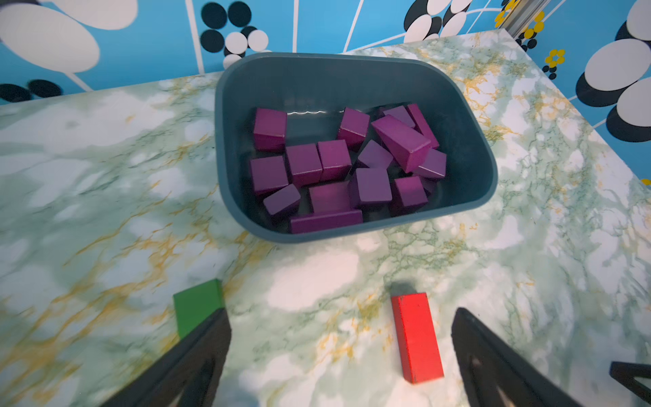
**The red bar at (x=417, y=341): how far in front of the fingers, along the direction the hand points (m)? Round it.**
Approx. 0.05 m

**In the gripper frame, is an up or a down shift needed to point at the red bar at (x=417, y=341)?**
Down

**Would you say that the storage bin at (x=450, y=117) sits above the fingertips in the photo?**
Yes

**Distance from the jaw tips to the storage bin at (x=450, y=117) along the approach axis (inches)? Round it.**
Approx. 8 in

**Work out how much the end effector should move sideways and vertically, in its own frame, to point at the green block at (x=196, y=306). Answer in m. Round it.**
Left: 0.10 m, down: 0.06 m

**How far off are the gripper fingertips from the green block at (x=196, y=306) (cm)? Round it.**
Approx. 13 cm

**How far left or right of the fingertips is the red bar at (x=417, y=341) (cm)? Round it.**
Right: 7 cm

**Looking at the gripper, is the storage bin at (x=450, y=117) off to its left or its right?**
Right

